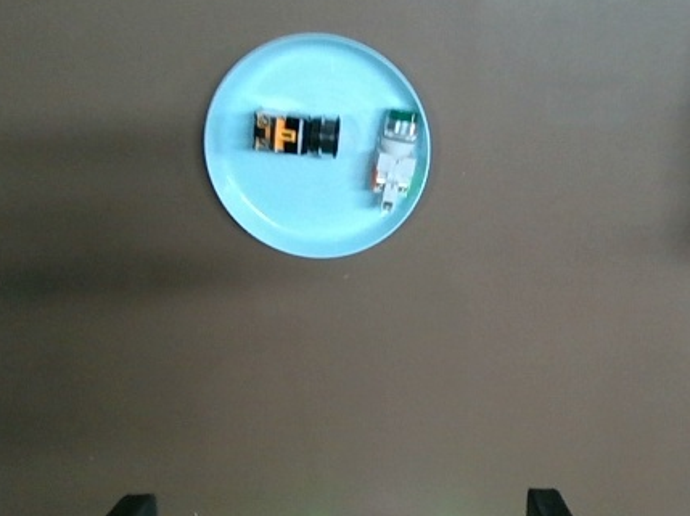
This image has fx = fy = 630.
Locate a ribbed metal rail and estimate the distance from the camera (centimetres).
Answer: I can't see the ribbed metal rail here.
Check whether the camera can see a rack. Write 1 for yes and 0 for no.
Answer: 0
is there a plate here
Write 1 for yes and 0 for no.
Answer: 1
Where in the image do you see a switch, and how far from the camera (in centimetres)?
Answer: column 296, row 134, 49.0 centimeters
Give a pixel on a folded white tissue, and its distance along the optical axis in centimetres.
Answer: I can't see the folded white tissue here.
